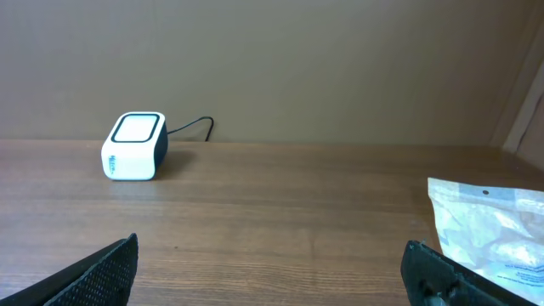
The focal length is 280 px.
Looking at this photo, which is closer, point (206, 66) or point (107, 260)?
point (107, 260)

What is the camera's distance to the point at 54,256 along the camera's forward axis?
0.324 metres

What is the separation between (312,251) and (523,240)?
25.0 cm

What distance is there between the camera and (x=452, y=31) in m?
0.537

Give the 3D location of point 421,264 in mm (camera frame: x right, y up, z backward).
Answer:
(46, -34, -83)

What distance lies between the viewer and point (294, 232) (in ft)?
1.208

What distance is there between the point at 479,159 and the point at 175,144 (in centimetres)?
65.1

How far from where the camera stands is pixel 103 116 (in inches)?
24.48

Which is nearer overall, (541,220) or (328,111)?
(541,220)

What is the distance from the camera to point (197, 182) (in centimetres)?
47.5

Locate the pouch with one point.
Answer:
[488,225]

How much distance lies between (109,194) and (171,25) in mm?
336

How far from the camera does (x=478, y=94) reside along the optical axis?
592 mm

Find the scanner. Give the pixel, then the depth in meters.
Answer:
(134, 146), 0.466 meters

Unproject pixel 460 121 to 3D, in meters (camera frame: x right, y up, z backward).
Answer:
(0.433, 0.068, -0.620)

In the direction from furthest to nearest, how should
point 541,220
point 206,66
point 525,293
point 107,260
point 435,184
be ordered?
point 206,66, point 435,184, point 541,220, point 525,293, point 107,260

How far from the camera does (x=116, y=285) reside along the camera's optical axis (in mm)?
83

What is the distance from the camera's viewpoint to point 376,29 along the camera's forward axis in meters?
0.535

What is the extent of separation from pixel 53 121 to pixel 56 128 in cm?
1.7
